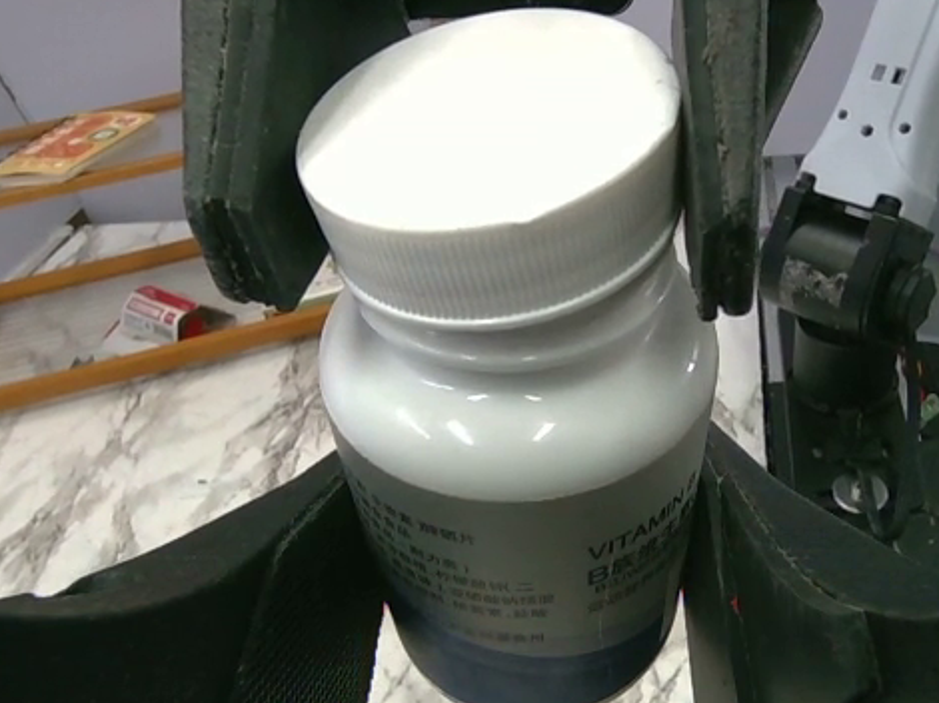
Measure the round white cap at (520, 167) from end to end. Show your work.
Physical size: about 3.7 cm
Opposite edges: (298, 167), (674, 167)
Size in pixels = 674 - 298 = 376 px
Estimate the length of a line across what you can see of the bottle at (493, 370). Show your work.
Physical size: about 4.8 cm
Opposite edges: (322, 395), (713, 338)
Size in pixels = sqrt((713 - 322)^2 + (395 - 338)^2) = 395 px
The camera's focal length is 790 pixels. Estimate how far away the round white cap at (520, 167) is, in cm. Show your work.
Depth = focal length * physical size / size in pixels = 790 * 3.7 / 376 = 7.8 cm
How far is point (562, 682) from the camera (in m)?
0.12
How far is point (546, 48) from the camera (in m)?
0.09
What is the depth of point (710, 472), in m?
0.11
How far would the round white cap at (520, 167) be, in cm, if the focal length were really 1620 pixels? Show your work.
Depth = focal length * physical size / size in pixels = 1620 * 3.7 / 376 = 15.9 cm
